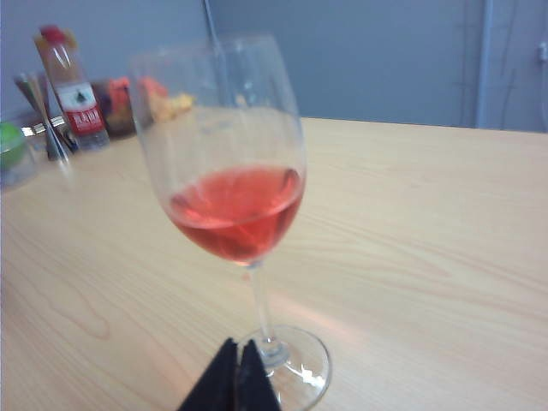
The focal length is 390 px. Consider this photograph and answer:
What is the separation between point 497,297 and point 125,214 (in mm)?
453

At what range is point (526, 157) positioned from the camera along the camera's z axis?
514 millimetres

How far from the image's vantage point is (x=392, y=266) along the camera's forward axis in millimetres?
352

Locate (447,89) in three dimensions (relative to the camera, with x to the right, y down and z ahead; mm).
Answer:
(753, -513, 1749)

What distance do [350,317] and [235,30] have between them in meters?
2.34

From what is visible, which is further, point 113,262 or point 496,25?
point 496,25

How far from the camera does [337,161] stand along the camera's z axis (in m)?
0.60

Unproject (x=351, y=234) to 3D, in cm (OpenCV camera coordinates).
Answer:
(7.6, 3.1, 40.9)

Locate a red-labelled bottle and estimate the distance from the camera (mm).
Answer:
[73,94], 816 mm

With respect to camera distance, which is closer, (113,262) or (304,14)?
(113,262)

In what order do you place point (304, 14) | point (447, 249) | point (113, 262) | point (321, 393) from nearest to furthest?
point (321, 393)
point (447, 249)
point (113, 262)
point (304, 14)

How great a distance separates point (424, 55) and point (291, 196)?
181.1 centimetres

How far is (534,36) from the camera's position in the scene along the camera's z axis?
146.5 cm

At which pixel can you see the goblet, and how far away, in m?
(236, 206), 0.192 m

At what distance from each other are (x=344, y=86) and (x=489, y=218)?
5.860ft

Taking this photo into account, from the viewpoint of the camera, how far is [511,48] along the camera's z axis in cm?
152.9

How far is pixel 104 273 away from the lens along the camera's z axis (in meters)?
0.41

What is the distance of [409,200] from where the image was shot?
17.97 inches

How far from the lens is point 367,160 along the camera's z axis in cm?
59.0
